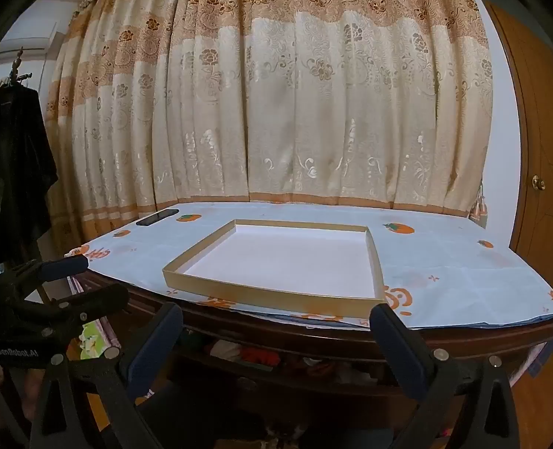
Which is closer: the light blue tablecloth at [457, 273], the black phone at [154, 218]?
Answer:
light blue tablecloth
State how much farther from the camera the spot at pixel [358, 91] is than the shallow empty cardboard tray at [273, 297]. Answer in mm. Number only.
Answer:
329
Report the depth value at the spot at pixel [195, 263]. Answer in mm. Number only.
Answer:
383
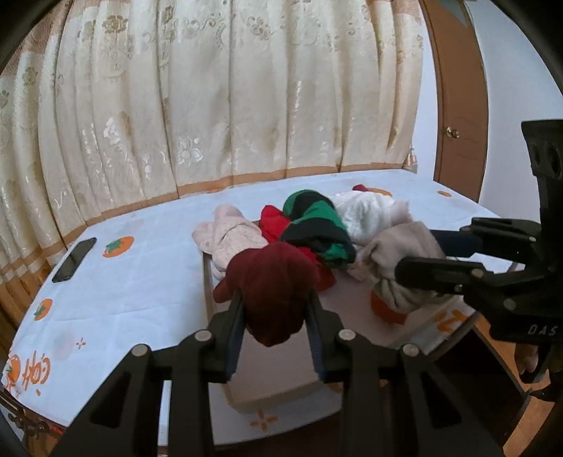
Which is closer: the spot at pixel [194, 104], the bed at [140, 281]?
Answer:
bed at [140, 281]
State how much farther from the camera the curtain at [210, 105] is than the spot at pixel [204, 264]. Answer in mm. Number only.
Answer:
194
Report the depth value at the spot at pixel [398, 194]. Answer in mm. Number only.
Answer:
483
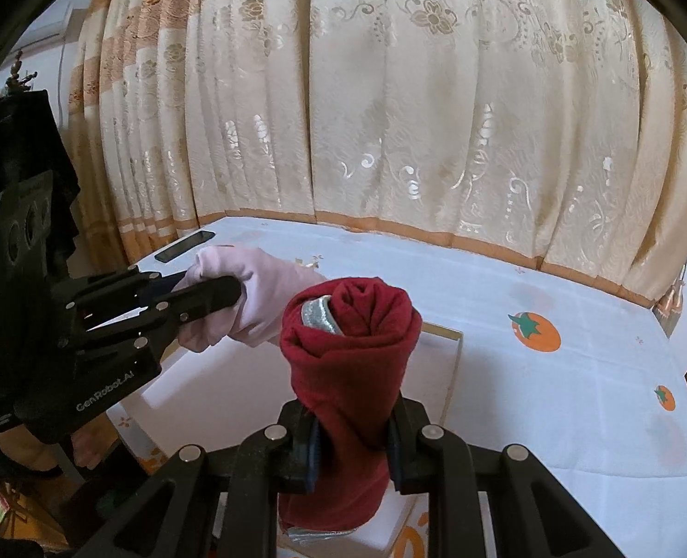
Which is closer: the spot at pixel [556, 184], the shallow white drawer at [453, 356]?
Answer:
shallow white drawer at [453, 356]
Report the depth value at the spot at pixel [326, 327]. Answer in mm. Number only.
Answer:
94
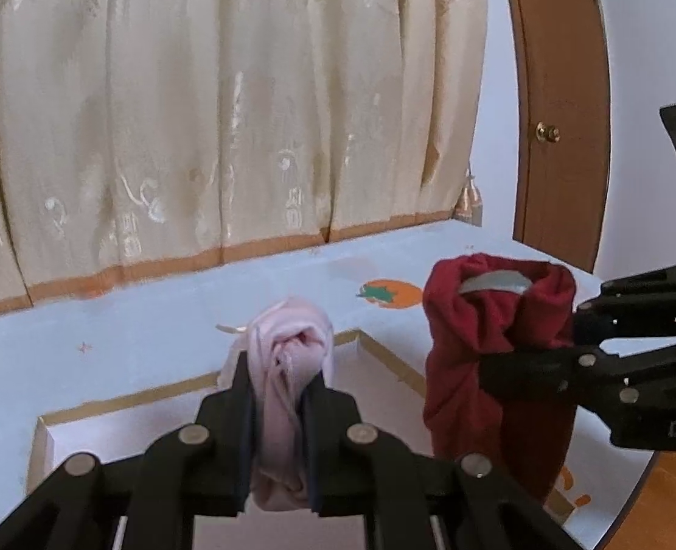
Which is closer: the spot at pixel [238, 466], the cream curtain at [168, 66]?
Answer:
spot at pixel [238, 466]
Report the depth value at the pink underwear roll at [289, 364]. Answer in mm. Number only.
Answer:
97
